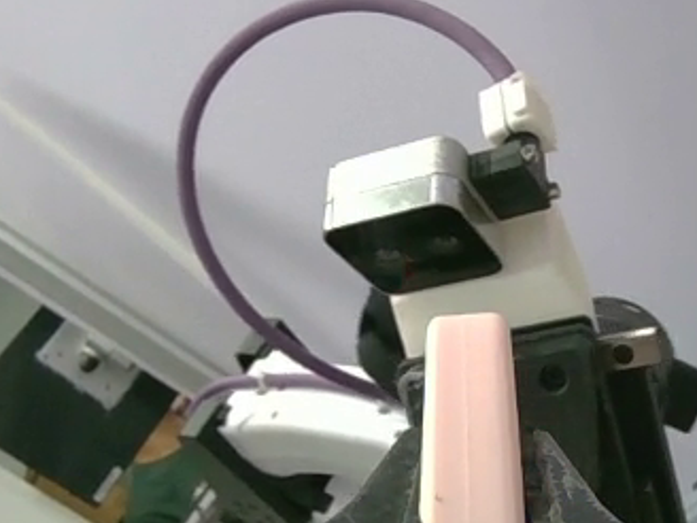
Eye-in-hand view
Input: What's the camera's distance to the spot at (385, 407) (millimeters)? A rough figure will do.
Output: ~469mm.
Input: The spot at (243, 115) from the spot at (66, 362), distance (millimeters)? A rough figure will do.
Output: ~565mm.
Input: How far apart are the spot at (366, 113) and the spot at (489, 392) in real space, point to point (millimeters)? A rough figure will do.
Output: ~756mm.
